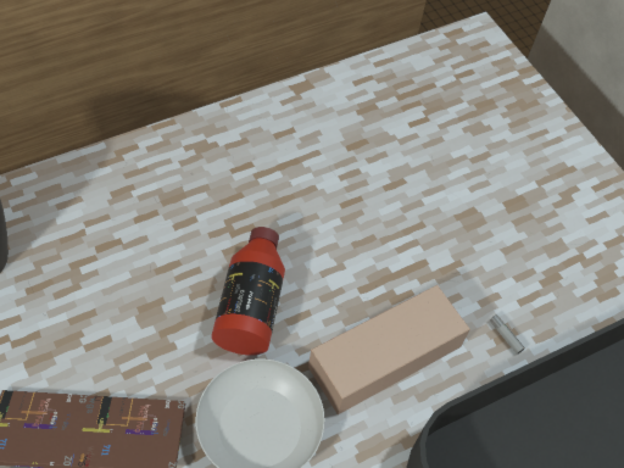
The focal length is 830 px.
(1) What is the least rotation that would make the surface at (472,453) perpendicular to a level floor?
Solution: 90°.
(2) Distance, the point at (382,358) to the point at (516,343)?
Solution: 15.1 cm.
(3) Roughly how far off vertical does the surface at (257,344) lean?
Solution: 0°.
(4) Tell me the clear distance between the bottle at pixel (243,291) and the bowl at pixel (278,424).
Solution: 1.3 cm.
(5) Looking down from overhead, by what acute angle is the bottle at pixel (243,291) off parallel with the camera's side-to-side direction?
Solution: 81°.
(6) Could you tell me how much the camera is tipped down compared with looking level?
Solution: 57°.
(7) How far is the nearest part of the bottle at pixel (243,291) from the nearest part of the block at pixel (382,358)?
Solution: 4.0 cm.
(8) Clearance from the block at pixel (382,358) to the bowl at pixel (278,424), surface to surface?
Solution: 1.3 cm.
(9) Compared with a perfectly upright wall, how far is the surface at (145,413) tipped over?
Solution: 78°.
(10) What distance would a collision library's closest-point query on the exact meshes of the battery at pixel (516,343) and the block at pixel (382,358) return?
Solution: 4.3 cm.
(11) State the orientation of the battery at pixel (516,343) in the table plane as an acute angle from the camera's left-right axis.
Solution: 57°.
